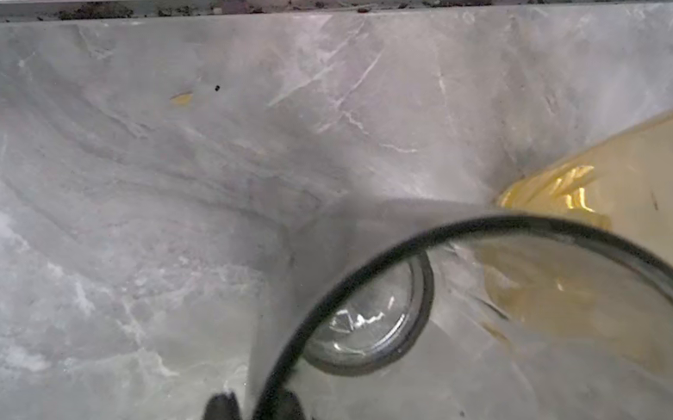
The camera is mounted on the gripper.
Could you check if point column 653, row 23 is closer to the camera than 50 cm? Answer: Yep.
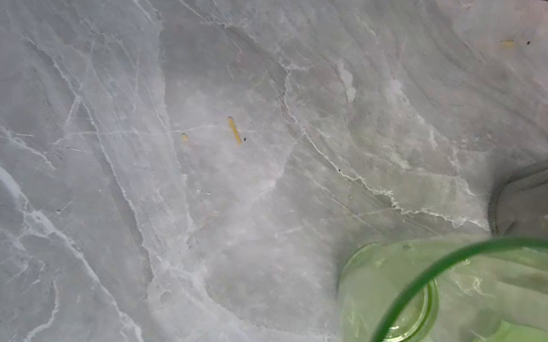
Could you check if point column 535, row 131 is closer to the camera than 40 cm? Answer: Yep.
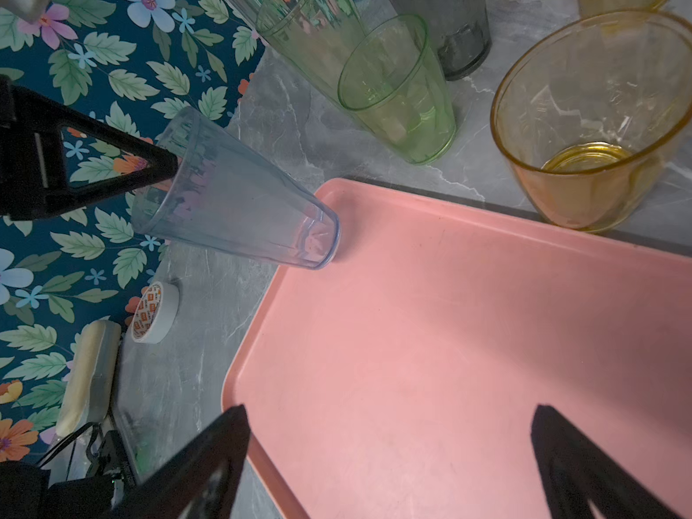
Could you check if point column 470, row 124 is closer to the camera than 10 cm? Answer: Nope.
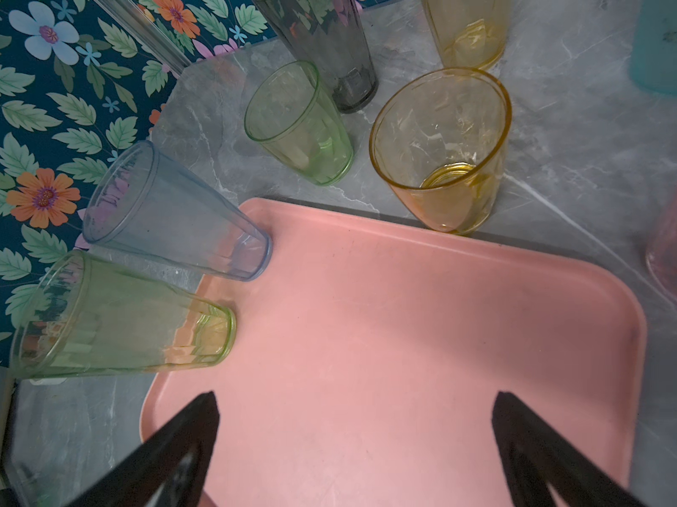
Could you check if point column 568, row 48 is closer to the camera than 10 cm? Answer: Nope.
